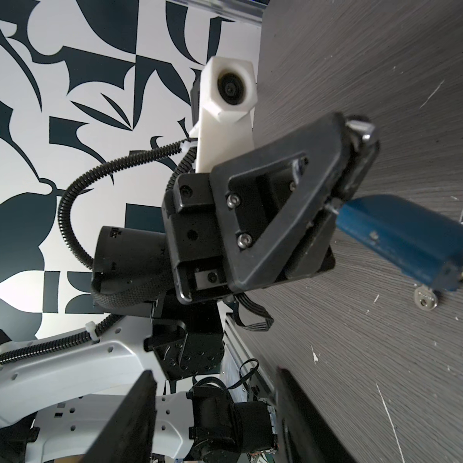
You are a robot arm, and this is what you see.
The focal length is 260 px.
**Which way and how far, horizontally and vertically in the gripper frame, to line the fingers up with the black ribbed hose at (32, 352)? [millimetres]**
Left by 178 millimetres, down by 125 millimetres.

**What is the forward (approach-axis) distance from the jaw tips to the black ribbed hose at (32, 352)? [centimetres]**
~12.0 centimetres.

